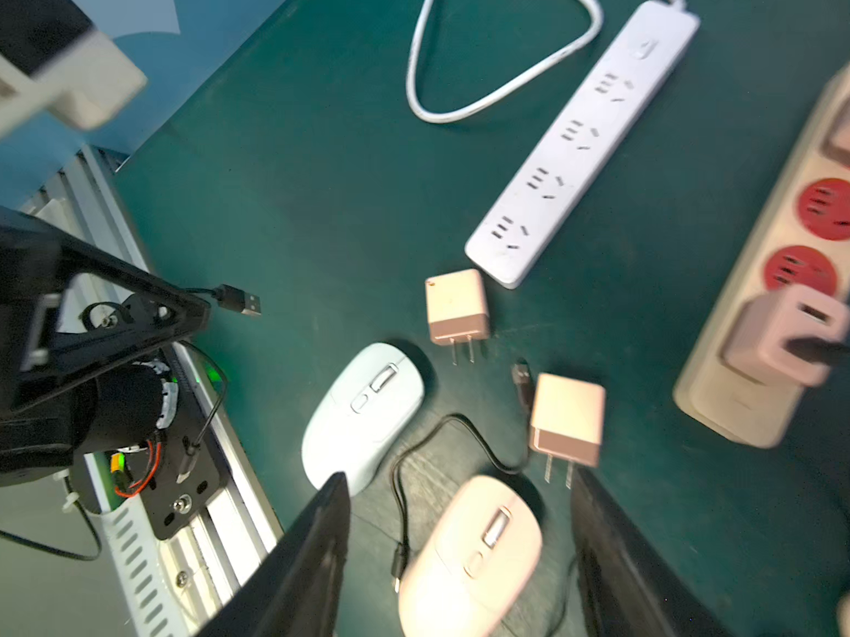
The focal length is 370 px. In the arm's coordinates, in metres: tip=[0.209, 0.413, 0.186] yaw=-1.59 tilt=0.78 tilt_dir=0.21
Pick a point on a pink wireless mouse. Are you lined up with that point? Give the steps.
Pink wireless mouse: pixel (468, 574)
Where the gripper would land if lowered straight down: (507, 444)
Error right in the picture ≈ -0.023 m
Error up in the picture ≈ -0.064 m
Picture right, in the arm's axes = (cos(yaw), sin(yaw)) = (cos(-1.59), sin(-1.59)) = (-0.019, -1.000)
Picture up, in the arm's axes = (-sin(yaw), cos(yaw)) = (1.000, -0.019)
Move = error right * picture right + error up * picture up = -0.023 * (-0.019, -1.000) + (-0.064) * (1.000, -0.019) = (-0.064, 0.024) m
Target = tip + move = (0.209, 0.413) + (-0.064, 0.024) = (0.145, 0.437) m
Distance to move = sqrt((-0.064)^2 + 0.024^2) = 0.068 m
Lined up (within 0.02 m)? 0.068 >= 0.02, so no
